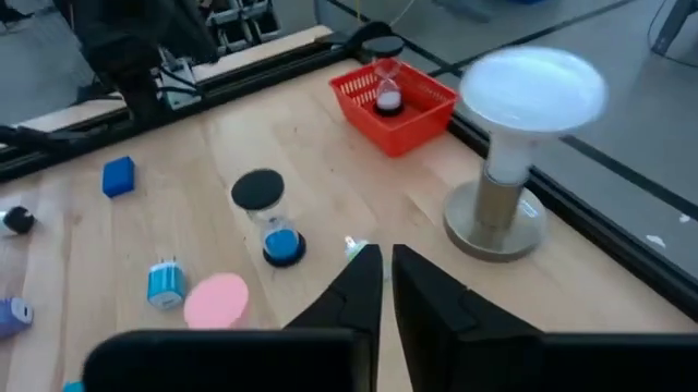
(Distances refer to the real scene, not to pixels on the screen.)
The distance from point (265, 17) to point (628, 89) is 6.8ft.
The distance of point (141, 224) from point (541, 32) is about 9.3ft.
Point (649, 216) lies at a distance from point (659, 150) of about 1.4ft.
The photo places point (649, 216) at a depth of 4.4ft.
